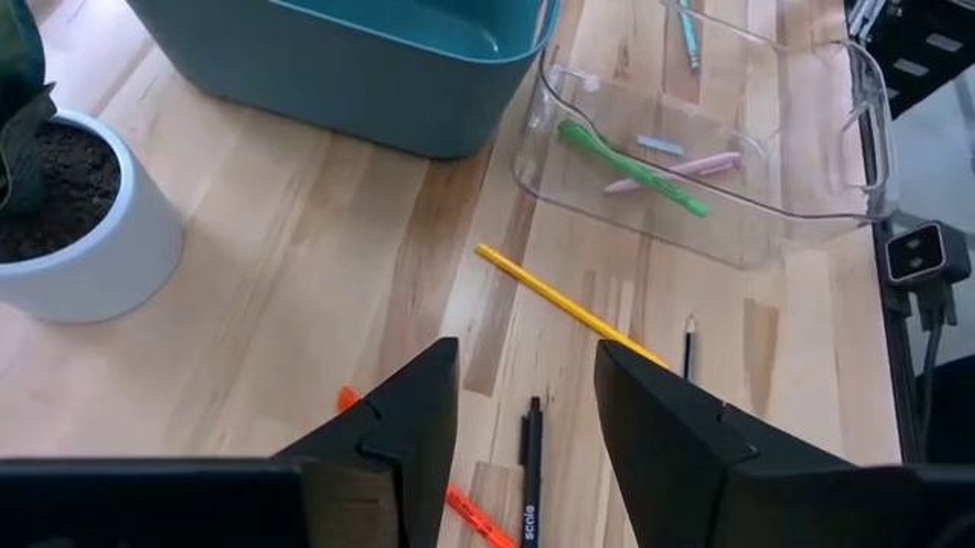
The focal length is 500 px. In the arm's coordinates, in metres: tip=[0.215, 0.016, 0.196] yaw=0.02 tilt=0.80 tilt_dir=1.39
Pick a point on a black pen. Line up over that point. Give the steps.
Black pen: pixel (533, 419)
Spot straight below the gripper: (435, 454)
Gap right in the picture ≈ 0.061 m
Gap up in the picture ≈ 0.022 m
Picture right, in the arm's axes = (cos(yaw), sin(yaw)) = (cos(0.02), sin(0.02)) = (1.000, 0.020)
Picture up, in the arm's axes = (-sin(yaw), cos(yaw)) = (-0.020, 1.000)
Move = gap right × picture right + gap up × picture up = 0.061 × (1.000, 0.020) + 0.022 × (-0.020, 1.000) = (0.061, 0.023) m
New position = tip + move = (0.215, 0.016) + (0.061, 0.023) = (0.276, 0.039) m
Length of the move = √(0.061² + 0.023²) = 0.065 m
Lined up already (within 0.02 m)? 0.065 ≥ 0.02, so no
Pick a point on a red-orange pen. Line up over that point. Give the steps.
Red-orange pen: pixel (462, 504)
Spot straight below the gripper: (435, 454)
Gap right in the picture ≈ 0.017 m
Gap up in the picture ≈ -0.028 m
Picture right, in the arm's axes = (cos(yaw), sin(yaw)) = (cos(0.02), sin(0.02)) = (1.000, 0.020)
Picture up, in the arm's axes = (-sin(yaw), cos(yaw)) = (-0.020, 1.000)
Move = gap right × picture right + gap up × picture up = 0.017 × (1.000, 0.020) + (-0.028) × (-0.020, 1.000) = (0.018, -0.028) m
New position = tip + move = (0.215, 0.016) + (0.018, -0.028) = (0.233, -0.012) m
Length of the move = √(0.018² + (-0.028)²) = 0.033 m
Lined up already (within 0.02 m)? 0.033 ≥ 0.02, so no
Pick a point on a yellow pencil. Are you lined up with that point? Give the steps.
Yellow pencil: pixel (485, 251)
Spot straight below the gripper: (435, 454)
Gap right in the picture ≈ 0.029 m
Gap up in the picture ≈ 0.138 m
Picture right, in the arm's axes = (cos(yaw), sin(yaw)) = (cos(0.02), sin(0.02)) = (1.000, 0.020)
Picture up, in the arm's axes = (-sin(yaw), cos(yaw)) = (-0.020, 1.000)
Move = gap right × picture right + gap up × picture up = 0.029 × (1.000, 0.020) + 0.138 × (-0.020, 1.000) = (0.026, 0.139) m
New position = tip + move = (0.215, 0.016) + (0.026, 0.139) = (0.241, 0.155) m
Length of the move = √(0.026² + 0.139²) = 0.141 m
Lined up (within 0.02 m)? 0.141 ≥ 0.02, so no
